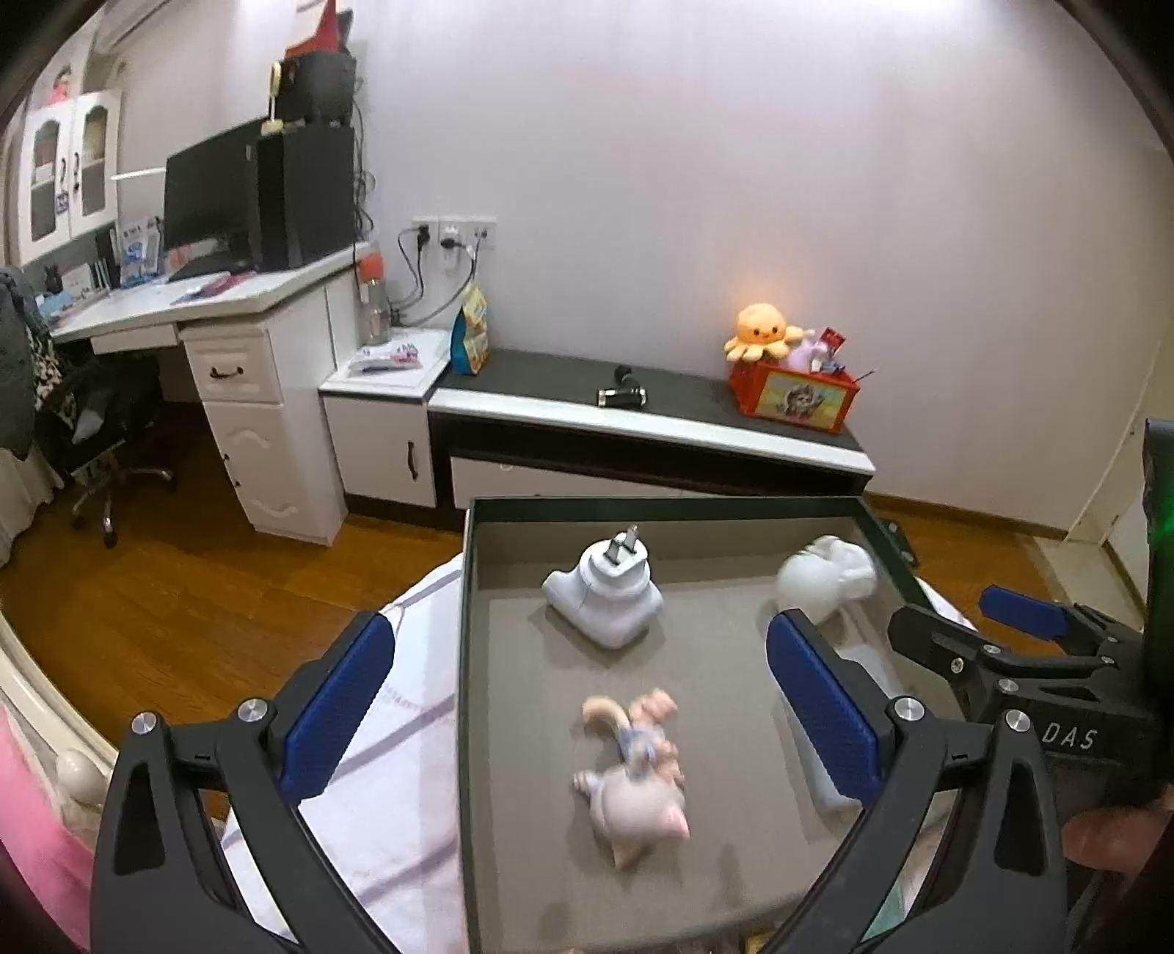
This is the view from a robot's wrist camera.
<question>A list sorted from nearest to farthest from the camera puts the pig figurine at (635, 771) before the charger at (606, 591). Is that order correct or wrong?</question>
<answer>Correct.</answer>
<question>In 'the charger at (606, 591) is ___ the camera than the pig figurine at (635, 771)', which phrase, farther from or closer to, would make the sentence right?</question>
<answer>Farther from.</answer>
